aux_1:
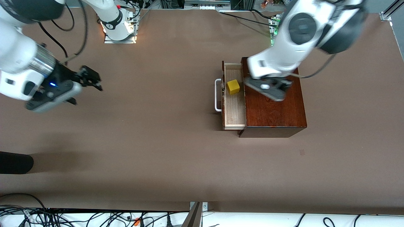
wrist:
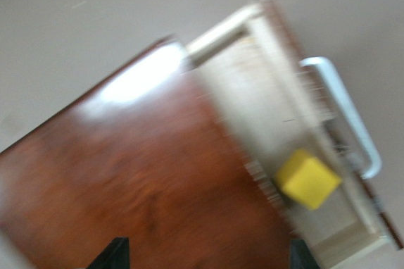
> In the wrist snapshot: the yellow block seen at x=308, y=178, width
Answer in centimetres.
6.5 centimeters
